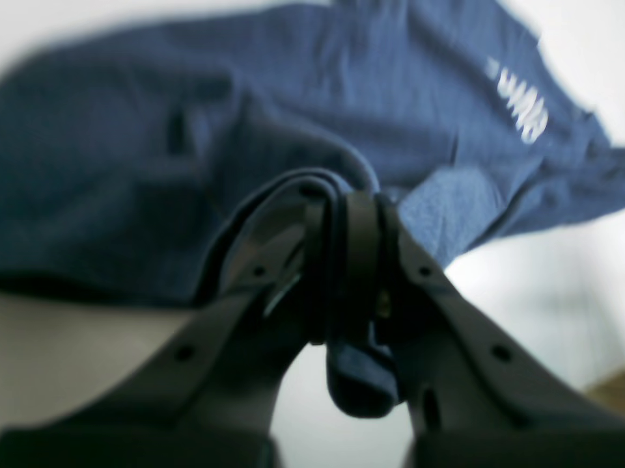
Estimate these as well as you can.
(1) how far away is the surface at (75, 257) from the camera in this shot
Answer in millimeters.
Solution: about 175 mm
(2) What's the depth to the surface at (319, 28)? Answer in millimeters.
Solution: about 285 mm
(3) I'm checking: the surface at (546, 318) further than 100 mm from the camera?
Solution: yes
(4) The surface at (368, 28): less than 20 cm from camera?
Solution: no
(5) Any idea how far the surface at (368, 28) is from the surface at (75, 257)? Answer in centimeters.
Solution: about 27.6 cm
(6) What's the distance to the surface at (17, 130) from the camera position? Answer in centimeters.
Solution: about 18.4 cm
